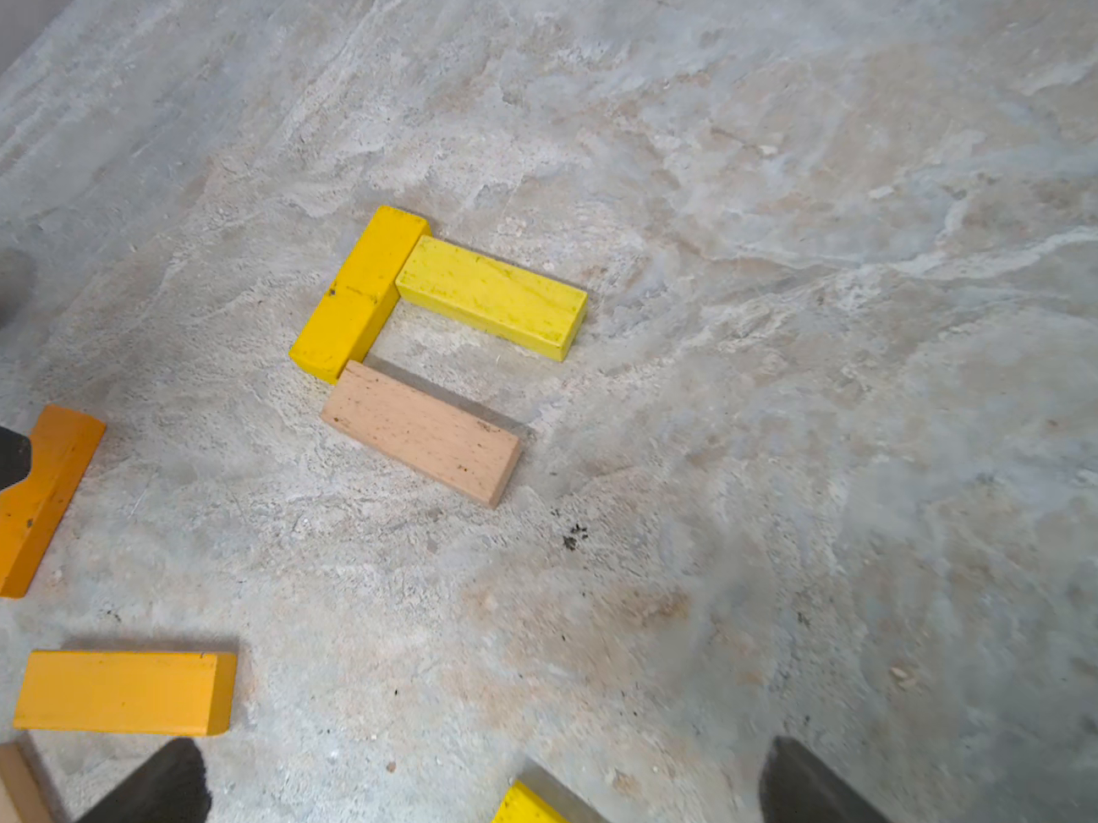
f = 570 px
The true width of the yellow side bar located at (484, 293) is thirty-two millimetres.
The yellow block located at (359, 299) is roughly thirty-three millimetres across.
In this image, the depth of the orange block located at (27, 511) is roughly two hundred eighty millimetres.
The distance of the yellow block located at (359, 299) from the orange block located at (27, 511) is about one hundred eighty-nine millimetres.
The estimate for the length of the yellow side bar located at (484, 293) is ninety-two millimetres.
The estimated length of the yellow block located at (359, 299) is ninety-three millimetres.
